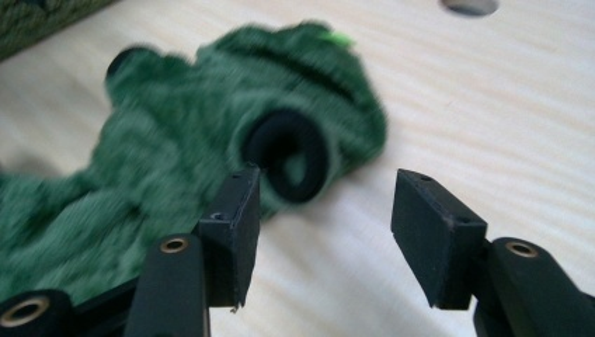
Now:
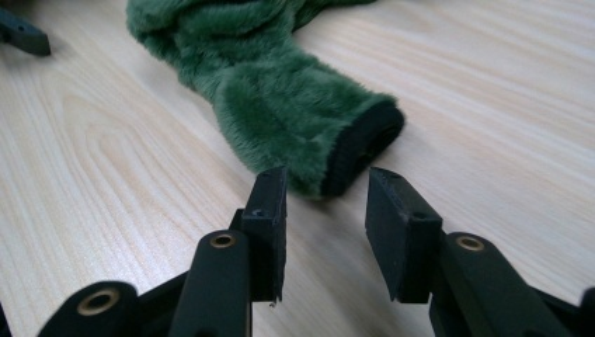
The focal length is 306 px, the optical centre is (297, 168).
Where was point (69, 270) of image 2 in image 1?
out of view
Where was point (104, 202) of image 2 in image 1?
out of view
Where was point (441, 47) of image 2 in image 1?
[323, 309]
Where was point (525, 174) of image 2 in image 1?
out of view
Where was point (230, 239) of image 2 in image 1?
on the gripper
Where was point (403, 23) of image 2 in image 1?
[286, 265]
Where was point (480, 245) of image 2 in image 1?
on the gripper
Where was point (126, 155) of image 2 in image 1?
out of view
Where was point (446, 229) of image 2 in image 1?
on the gripper
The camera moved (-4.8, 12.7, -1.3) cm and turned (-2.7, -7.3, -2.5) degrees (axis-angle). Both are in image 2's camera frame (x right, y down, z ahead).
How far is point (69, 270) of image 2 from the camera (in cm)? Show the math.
Match in image 1: out of view, so can't triangulate
Estimated depth ≈ 13.0 cm
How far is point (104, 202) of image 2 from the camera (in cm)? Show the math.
Match in image 1: out of view, so can't triangulate
Estimated depth ≈ 14.5 cm
